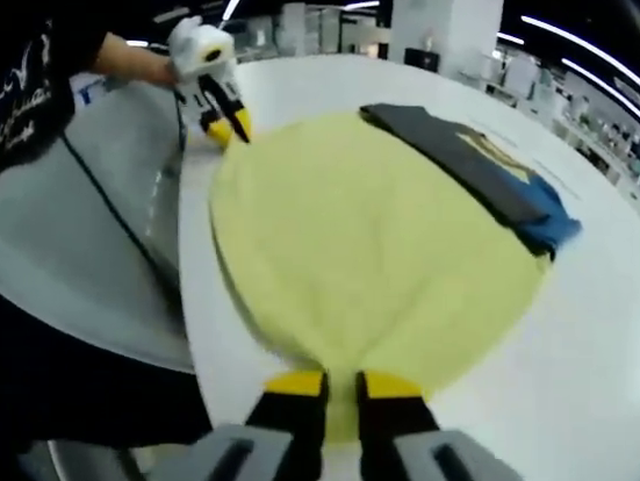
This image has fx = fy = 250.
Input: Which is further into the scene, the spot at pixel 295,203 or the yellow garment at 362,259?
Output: spot at pixel 295,203
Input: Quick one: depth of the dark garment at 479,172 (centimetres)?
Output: 24.1
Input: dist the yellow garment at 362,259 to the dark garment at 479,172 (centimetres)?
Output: 20.4
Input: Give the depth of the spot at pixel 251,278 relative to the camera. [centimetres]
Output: 15.6
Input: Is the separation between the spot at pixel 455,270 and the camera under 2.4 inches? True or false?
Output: False
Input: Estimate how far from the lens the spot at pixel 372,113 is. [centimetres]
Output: 33.8
